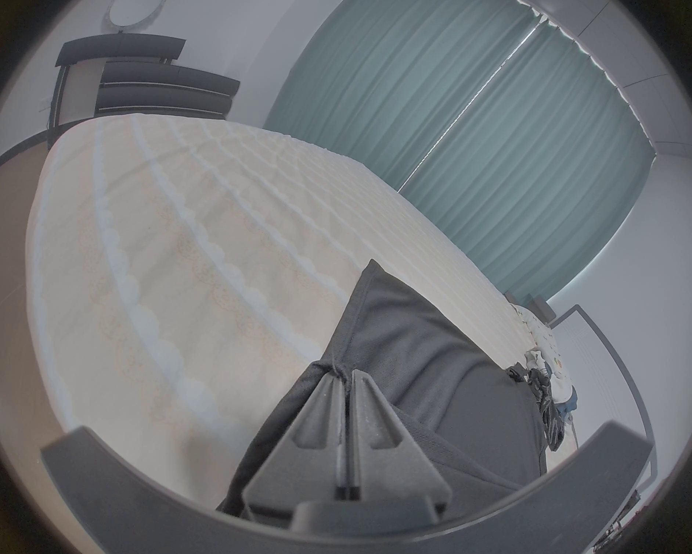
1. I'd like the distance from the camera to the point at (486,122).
0.971m
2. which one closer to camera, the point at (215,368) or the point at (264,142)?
the point at (215,368)
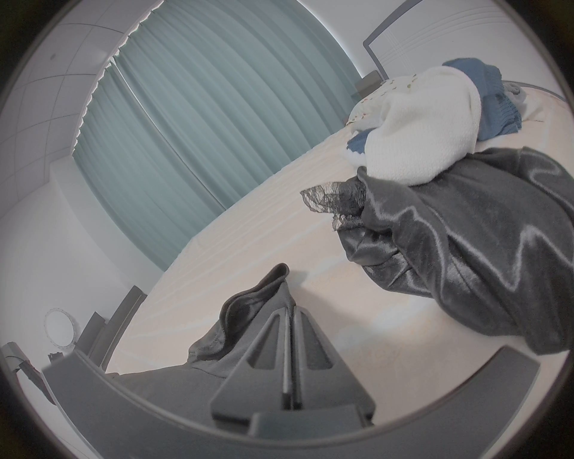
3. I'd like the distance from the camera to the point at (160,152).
1.169m
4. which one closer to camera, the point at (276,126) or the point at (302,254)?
the point at (302,254)
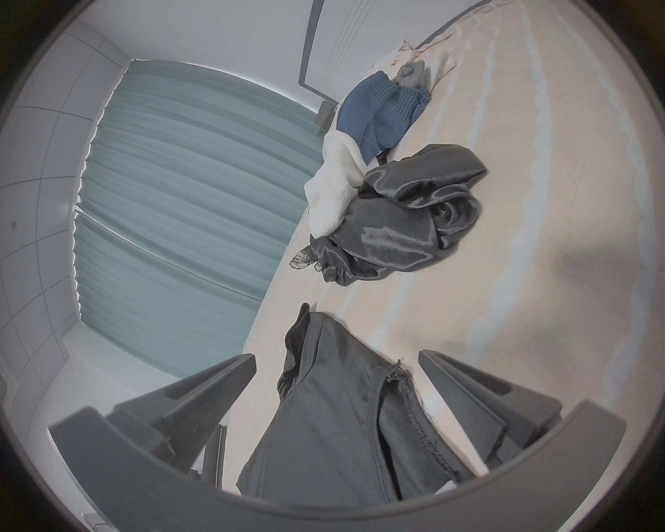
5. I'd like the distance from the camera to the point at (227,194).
1.275m
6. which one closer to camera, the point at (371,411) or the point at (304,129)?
the point at (371,411)
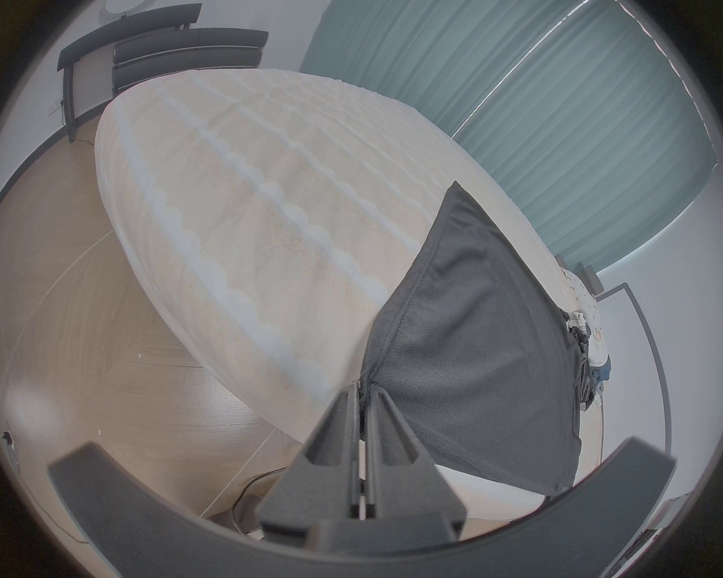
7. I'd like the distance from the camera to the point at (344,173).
0.201m
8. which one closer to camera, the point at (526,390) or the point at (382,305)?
the point at (382,305)
